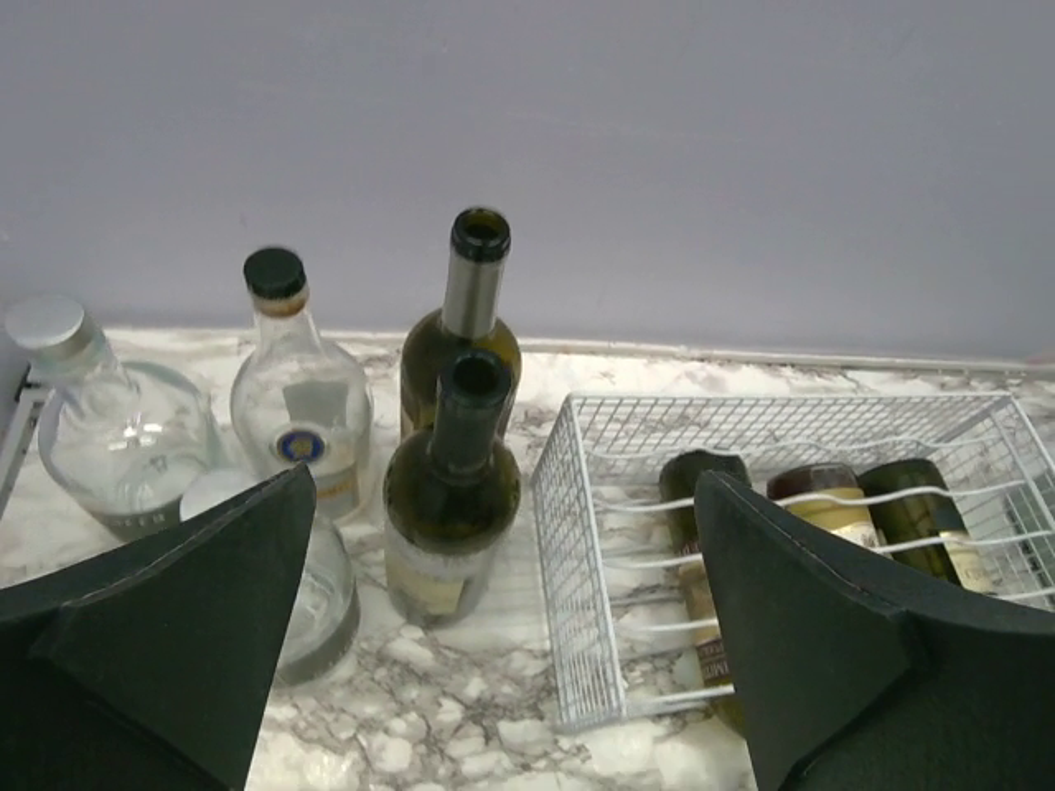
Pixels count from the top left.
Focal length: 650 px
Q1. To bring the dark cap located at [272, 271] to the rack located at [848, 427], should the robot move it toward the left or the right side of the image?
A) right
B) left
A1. A

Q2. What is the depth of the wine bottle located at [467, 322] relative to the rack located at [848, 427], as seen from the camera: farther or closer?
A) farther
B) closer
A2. B

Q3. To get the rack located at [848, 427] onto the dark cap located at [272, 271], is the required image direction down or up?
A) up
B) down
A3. A

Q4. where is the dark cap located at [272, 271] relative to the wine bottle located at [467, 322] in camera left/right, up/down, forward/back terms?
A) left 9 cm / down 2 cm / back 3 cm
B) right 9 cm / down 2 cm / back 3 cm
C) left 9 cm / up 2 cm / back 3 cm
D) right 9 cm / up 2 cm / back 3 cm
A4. C

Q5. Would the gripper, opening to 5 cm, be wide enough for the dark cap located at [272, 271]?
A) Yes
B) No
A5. A

